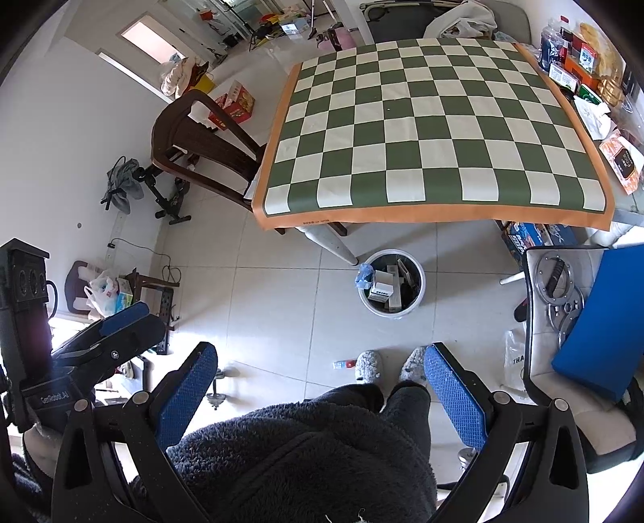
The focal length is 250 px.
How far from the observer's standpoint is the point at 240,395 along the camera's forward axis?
128.9 centimetres

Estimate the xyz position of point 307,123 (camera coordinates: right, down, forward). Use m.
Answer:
(-0.037, -0.391, 0.568)

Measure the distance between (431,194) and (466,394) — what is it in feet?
1.33

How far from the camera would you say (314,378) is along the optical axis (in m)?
1.14

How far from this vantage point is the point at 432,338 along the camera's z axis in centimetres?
96.3

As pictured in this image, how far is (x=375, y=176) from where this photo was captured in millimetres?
453

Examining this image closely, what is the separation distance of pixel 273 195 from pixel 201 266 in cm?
135.1

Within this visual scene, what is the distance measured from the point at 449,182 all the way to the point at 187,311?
1.80 meters

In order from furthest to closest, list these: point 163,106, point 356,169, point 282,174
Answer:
point 163,106, point 282,174, point 356,169

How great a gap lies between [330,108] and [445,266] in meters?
0.81

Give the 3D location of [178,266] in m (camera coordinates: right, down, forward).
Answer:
(-1.167, -0.042, 1.789)

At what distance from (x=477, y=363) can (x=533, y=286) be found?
501 mm

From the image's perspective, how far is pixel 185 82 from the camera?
2155 mm

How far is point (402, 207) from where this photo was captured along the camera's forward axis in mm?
445

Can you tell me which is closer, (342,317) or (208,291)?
(342,317)

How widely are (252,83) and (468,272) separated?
2.79 m

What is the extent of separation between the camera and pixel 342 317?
1.15 metres

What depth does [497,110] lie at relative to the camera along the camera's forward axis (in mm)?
365

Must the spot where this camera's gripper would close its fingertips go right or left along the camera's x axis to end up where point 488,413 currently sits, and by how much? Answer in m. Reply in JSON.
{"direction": "right", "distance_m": 0.060}

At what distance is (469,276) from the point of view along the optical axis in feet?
3.12

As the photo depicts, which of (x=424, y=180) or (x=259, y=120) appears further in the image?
(x=259, y=120)

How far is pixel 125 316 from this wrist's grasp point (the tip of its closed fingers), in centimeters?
18.6

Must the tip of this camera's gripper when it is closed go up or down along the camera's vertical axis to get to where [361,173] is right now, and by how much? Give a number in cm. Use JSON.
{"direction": "up", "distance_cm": 23.4}

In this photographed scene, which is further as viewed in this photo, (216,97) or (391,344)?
(216,97)

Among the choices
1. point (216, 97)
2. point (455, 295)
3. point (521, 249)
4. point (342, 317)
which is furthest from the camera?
point (216, 97)

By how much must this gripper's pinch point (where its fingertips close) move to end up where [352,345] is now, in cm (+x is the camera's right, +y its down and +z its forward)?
(13.9, 30.1, 97.4)

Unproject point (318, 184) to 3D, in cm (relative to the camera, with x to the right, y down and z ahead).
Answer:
(-0.6, -18.5, 50.1)
